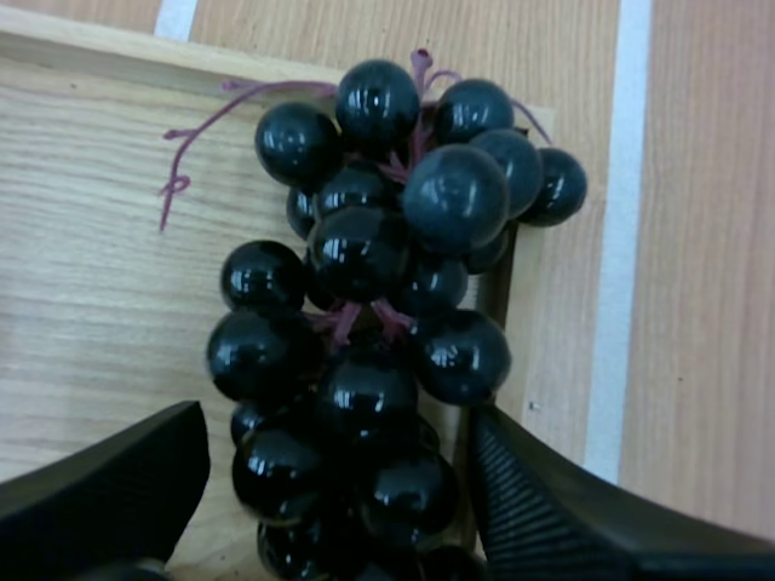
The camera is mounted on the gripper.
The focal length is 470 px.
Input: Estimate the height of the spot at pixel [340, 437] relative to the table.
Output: 5.4 cm
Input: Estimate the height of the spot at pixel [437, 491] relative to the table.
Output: 5.8 cm
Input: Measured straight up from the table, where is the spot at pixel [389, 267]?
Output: 5.7 cm
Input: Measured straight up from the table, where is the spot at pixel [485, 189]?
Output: 6.9 cm
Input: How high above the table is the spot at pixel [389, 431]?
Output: 5.3 cm
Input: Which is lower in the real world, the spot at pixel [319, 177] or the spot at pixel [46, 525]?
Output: the spot at pixel [319, 177]
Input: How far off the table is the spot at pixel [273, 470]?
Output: 5.8 cm
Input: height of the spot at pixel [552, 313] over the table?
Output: 0.0 cm
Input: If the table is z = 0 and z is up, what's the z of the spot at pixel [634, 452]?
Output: 0.0 cm
